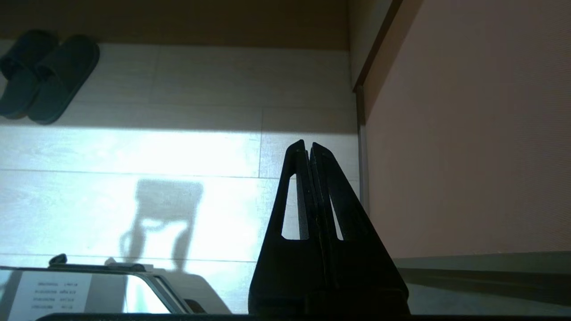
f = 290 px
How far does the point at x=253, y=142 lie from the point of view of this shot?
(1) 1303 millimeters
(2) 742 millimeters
(2) 742 millimeters
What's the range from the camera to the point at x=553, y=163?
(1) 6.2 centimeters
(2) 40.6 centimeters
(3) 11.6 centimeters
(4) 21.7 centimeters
(4) 21.7 centimeters
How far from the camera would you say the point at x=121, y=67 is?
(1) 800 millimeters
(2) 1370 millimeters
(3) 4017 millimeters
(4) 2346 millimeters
(1) 800 millimeters
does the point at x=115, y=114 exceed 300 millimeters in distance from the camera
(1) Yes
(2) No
(1) Yes
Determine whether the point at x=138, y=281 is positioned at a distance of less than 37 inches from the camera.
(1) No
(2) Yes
(2) Yes
